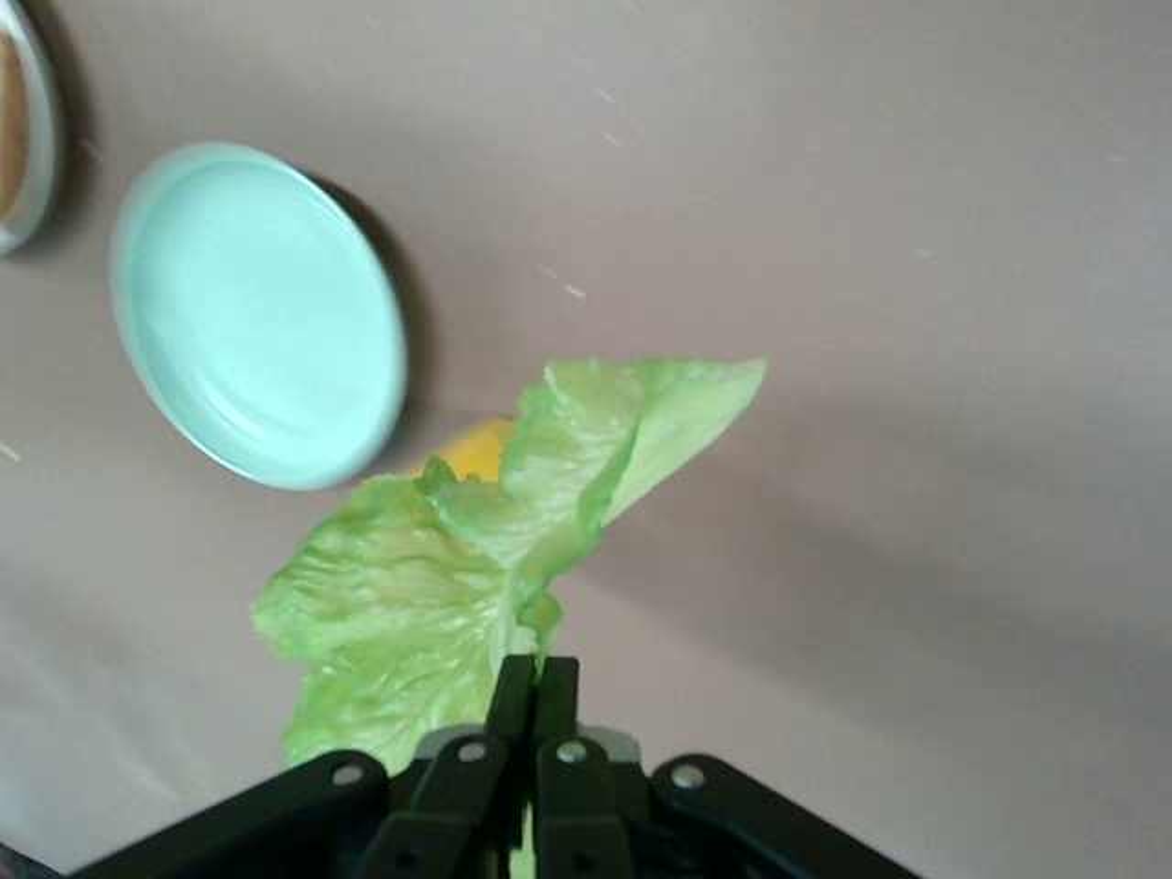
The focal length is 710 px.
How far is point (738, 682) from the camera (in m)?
0.417
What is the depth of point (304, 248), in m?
0.409
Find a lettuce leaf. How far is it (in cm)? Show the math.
Position in the image: (416, 586)
Opposite edges: (286, 739), (657, 359)
Size in pixels = sqrt((657 - 286)^2 + (739 - 359)^2) = 531 px
Actual size ≈ 12.2 cm
Distance = focal length * actual size / size in pixels = 710 * 12.2 / 531 = 16.3 cm
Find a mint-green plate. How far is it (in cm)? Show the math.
Position in the image: (259, 312)
Opposite edges: (132, 191), (383, 442)
Size in pixels = sqrt((383 - 132)^2 + (442 - 191)^2) = 355 px
Actual size ≈ 20.7 cm
Distance = focal length * actual size / size in pixels = 710 * 20.7 / 355 = 41.4 cm
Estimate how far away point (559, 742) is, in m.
0.120
